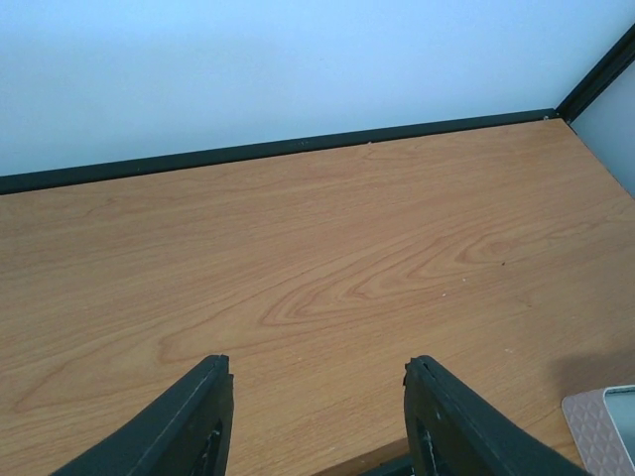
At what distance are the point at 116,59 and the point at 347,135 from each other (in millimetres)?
300

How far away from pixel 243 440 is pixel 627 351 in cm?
42.9

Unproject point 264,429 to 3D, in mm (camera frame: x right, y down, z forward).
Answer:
(-41, 157, 318)

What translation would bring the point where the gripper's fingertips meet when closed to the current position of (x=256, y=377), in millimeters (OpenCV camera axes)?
(-52, 86, 243)

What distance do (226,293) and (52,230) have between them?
17.9 cm

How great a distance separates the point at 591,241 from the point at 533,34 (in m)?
0.290

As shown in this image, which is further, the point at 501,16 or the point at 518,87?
the point at 518,87

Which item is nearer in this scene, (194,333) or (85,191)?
(194,333)

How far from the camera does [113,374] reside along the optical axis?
12.45 inches

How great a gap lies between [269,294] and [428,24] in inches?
13.84

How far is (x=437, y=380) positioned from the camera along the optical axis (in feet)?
0.253

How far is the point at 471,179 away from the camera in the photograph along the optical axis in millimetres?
529

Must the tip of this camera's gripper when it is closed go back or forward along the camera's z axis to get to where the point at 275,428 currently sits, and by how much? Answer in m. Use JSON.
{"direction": "forward", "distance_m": 0.225}

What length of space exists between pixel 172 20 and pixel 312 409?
1.177ft

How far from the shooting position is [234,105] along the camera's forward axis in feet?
1.443

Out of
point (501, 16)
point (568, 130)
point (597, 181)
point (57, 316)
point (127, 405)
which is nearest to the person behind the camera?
point (127, 405)

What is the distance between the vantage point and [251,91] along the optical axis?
1.418ft

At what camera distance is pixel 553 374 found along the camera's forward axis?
15.69 inches

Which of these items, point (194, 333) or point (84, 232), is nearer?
point (194, 333)

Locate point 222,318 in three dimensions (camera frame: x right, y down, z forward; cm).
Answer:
(-8.5, 7.4, 35.9)

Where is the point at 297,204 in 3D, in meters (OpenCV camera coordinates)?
(-0.020, -0.039, 0.446)

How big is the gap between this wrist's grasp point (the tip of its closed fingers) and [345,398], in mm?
273

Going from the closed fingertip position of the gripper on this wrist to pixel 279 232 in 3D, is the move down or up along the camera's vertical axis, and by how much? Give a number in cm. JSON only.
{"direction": "up", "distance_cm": 4.2}

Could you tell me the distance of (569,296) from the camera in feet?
1.502

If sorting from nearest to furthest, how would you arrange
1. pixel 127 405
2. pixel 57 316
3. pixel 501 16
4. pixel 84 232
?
pixel 127 405 < pixel 57 316 < pixel 84 232 < pixel 501 16

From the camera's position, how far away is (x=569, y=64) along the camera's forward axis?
60.8cm

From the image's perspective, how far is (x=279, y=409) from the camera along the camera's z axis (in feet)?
1.077
